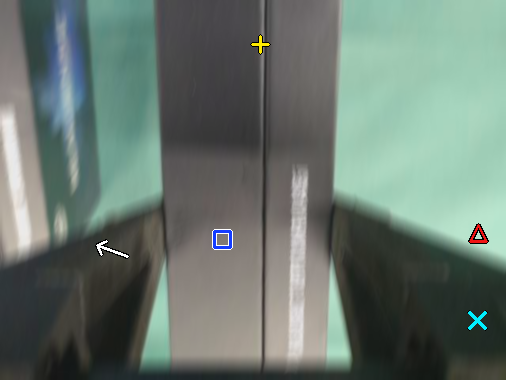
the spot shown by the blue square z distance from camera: 150 mm
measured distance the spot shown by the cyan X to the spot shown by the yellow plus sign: 85 mm
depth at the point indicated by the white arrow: 112 mm
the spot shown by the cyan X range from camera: 80 mm
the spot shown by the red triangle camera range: 331 mm
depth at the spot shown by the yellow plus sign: 132 mm
